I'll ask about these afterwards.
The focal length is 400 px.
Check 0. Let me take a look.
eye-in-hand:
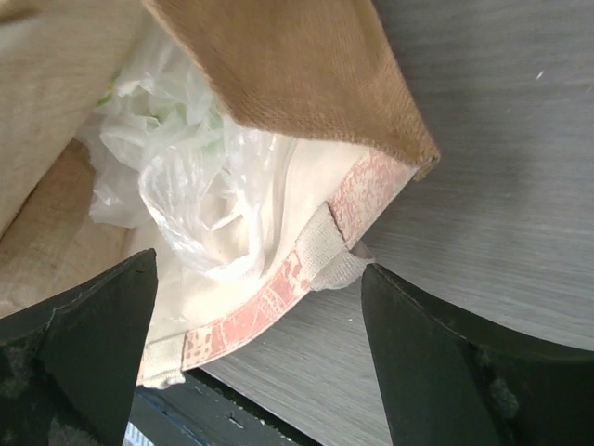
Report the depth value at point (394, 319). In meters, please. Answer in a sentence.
I'd say 0.11 m.
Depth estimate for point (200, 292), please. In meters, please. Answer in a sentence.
Its depth is about 0.32 m.
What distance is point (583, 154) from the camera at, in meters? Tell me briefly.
Approximately 0.24 m.
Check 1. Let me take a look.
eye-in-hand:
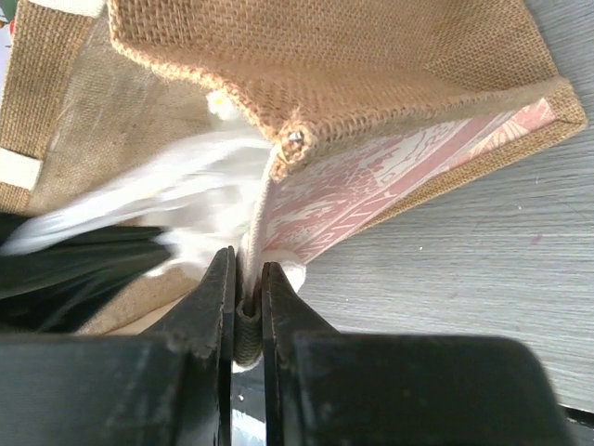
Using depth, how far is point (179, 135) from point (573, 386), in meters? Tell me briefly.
Best guess: 0.31 m.
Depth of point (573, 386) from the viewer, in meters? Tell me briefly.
0.27 m or so.
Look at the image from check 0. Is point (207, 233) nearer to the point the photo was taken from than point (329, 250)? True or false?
false
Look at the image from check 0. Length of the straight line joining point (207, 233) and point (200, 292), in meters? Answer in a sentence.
I'd say 0.06 m.
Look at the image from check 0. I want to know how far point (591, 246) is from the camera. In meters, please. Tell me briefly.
About 0.24 m.
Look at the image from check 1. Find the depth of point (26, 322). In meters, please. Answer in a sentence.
It's roughly 0.18 m from the lens.
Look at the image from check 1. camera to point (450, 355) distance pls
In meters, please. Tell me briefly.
Approximately 0.03 m.
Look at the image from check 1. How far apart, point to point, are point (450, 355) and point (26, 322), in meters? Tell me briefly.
About 0.21 m, straight-line.
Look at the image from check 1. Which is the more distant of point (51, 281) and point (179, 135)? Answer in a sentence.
The farther one is point (179, 135).
